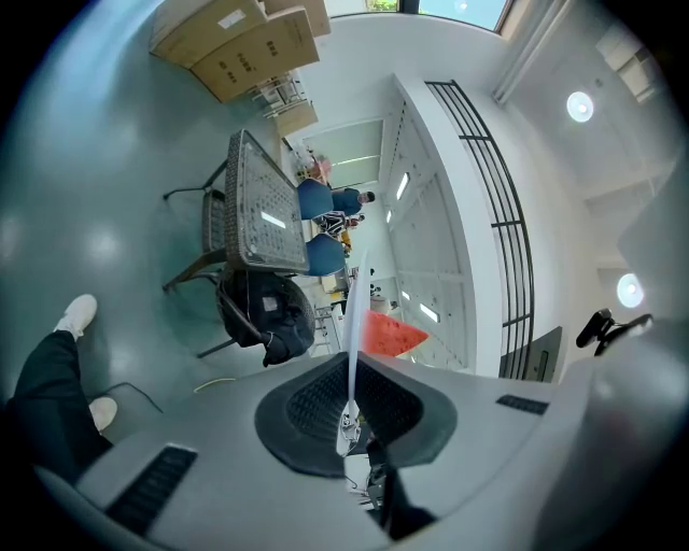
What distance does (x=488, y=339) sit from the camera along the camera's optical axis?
5.672ft

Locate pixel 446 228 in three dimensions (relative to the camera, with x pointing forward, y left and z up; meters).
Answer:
(2.609, -1.797, 0.805)

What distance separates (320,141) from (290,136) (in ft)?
2.698

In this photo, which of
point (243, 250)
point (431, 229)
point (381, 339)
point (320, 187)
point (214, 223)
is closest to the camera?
point (381, 339)

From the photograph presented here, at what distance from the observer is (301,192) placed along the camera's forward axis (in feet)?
4.871

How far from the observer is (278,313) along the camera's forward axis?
2.587 feet

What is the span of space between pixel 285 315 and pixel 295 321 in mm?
61

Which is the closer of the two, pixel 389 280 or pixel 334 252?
pixel 334 252

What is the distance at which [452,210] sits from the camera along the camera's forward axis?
6.175 feet

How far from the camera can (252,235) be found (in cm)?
54.2

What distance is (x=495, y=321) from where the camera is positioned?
1699 mm

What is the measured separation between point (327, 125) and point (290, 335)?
4.227 meters

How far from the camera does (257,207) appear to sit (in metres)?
0.598

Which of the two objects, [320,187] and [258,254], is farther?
[320,187]

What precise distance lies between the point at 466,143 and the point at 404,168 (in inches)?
83.90

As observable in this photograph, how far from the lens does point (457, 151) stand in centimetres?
167.0

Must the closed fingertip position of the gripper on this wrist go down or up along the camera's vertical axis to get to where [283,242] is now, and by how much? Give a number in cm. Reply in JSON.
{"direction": "up", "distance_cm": 20.9}

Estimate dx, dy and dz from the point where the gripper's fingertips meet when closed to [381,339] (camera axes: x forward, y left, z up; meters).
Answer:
(0.011, -0.020, 0.001)

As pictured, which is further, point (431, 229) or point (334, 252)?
point (431, 229)

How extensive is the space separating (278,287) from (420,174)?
352.2cm

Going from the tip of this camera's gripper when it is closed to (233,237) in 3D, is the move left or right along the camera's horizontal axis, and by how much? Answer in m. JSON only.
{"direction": "left", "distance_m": 0.373}

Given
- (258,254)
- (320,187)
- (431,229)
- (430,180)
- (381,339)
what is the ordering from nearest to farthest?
(381,339) → (258,254) → (320,187) → (430,180) → (431,229)

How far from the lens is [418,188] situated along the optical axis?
10.335 feet

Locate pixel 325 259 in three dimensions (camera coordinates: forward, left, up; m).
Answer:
(1.518, 0.194, 0.127)

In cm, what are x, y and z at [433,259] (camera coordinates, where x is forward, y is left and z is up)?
(336.3, -193.5, 30.0)

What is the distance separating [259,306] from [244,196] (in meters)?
0.498

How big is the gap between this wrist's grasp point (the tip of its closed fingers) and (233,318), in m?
0.647
